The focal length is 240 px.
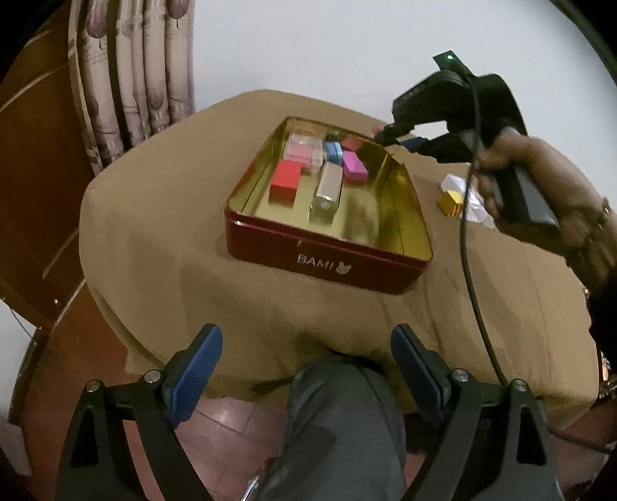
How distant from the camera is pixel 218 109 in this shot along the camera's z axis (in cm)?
41.9

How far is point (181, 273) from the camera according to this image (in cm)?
21.0

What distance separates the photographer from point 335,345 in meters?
0.200

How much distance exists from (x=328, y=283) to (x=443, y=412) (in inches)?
6.51

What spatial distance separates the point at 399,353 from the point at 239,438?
679 millimetres

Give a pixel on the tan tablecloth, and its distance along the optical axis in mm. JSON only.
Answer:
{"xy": [154, 246], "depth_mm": 212}

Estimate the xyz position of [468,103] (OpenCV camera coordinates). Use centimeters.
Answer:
(13.3, -13.0, 13.0)

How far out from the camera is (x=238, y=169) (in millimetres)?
296

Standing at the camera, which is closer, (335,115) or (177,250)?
(177,250)

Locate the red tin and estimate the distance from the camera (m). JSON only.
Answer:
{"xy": [327, 266], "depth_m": 0.201}

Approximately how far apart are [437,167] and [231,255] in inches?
18.06

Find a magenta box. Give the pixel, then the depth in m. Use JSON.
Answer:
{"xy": [354, 165], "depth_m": 0.315}

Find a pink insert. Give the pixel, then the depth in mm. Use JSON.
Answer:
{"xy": [304, 152], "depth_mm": 303}

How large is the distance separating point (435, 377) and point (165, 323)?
30.2 cm

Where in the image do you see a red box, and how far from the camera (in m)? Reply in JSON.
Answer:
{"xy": [285, 185], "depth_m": 0.261}

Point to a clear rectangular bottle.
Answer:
(327, 192)

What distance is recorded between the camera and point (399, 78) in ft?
1.444

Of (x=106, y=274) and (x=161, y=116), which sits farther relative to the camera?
(x=161, y=116)

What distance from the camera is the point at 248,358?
249mm

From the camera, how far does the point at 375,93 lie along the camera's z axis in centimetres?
50.2

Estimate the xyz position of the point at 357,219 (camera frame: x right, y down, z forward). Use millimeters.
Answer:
(60, -49, 278)

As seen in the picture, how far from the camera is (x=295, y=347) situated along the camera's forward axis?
0.714 feet

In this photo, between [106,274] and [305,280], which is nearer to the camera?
[305,280]
